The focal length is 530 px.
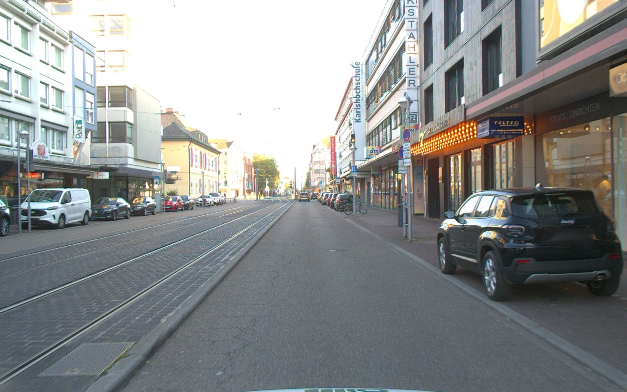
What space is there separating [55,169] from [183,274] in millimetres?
26038

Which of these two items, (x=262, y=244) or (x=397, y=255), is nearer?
(x=397, y=255)

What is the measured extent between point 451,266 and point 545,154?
7.12 m

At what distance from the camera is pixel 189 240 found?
54.1 feet

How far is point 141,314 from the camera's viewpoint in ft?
20.7

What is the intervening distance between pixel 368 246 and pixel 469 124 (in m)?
5.09

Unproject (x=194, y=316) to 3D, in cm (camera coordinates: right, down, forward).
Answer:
(-151, 143, 639)

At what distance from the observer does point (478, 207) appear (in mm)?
8550

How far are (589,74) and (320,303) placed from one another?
21.7 feet

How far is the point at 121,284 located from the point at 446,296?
204 inches

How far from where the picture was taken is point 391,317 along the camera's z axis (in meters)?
6.58

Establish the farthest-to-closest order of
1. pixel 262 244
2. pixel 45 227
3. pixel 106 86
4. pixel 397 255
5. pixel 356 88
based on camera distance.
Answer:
pixel 356 88, pixel 106 86, pixel 45 227, pixel 262 244, pixel 397 255

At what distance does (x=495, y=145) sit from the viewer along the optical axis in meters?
18.9

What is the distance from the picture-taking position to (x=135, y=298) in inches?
287

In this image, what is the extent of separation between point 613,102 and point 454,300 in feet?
22.0

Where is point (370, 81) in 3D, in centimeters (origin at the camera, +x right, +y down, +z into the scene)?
(521, -1062, 5291)

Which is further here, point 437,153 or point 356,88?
point 356,88

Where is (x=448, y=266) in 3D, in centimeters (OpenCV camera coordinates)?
(243, 131, 990)

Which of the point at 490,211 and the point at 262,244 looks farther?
the point at 262,244

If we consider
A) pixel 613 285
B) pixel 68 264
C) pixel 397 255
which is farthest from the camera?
pixel 397 255

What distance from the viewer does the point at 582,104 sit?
12727 mm

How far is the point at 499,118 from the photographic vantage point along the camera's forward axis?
48.9 feet

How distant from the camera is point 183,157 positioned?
7466 cm
